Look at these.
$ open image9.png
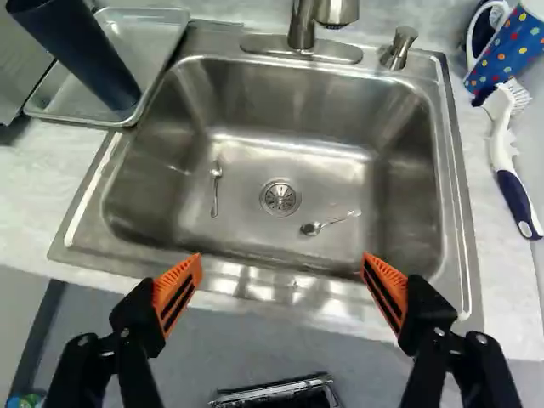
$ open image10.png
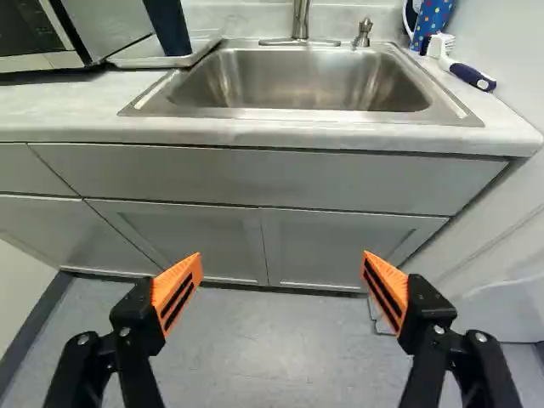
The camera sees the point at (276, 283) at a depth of 90.1 centimeters.
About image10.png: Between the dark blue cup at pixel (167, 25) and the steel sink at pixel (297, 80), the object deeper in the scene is the steel sink.
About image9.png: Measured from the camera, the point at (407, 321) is 11.4 centimeters away.
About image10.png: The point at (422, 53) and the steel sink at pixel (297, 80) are 36.7 centimeters apart.
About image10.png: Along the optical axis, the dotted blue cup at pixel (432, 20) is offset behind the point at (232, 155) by 16.1 centimeters.
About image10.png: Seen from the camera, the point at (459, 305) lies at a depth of 48.9 centimeters.
